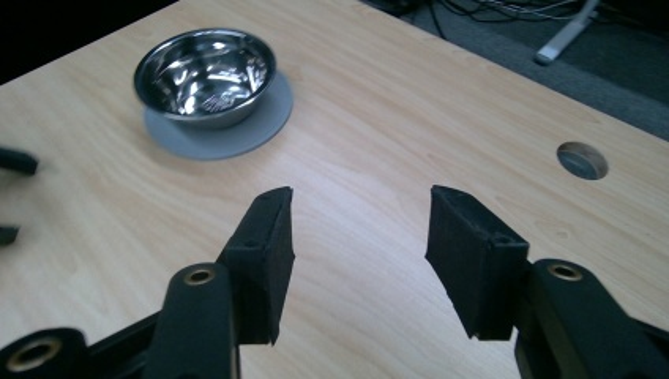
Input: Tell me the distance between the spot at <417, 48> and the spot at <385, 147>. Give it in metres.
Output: 0.177 meters
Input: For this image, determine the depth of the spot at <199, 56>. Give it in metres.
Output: 0.377 meters
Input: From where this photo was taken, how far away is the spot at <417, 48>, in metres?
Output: 0.444 meters
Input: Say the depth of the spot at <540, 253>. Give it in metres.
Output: 0.295 meters
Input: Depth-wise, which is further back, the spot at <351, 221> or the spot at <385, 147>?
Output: the spot at <385, 147>
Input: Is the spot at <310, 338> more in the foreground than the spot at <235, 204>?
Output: yes
